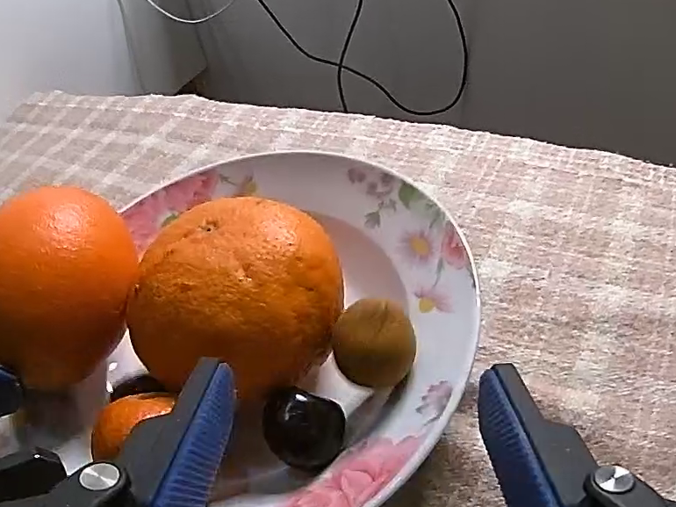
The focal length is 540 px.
Is a leftward move in the image the correct choice for getting from the brown rough kiwi-like fruit at (374, 340) to the small orange fruit at (116, 419)?
Answer: yes
Interpolating halfway from the brown rough kiwi-like fruit at (374, 340) toward the small orange fruit at (116, 419), is the new point to the left or right of where you started?
Answer: left
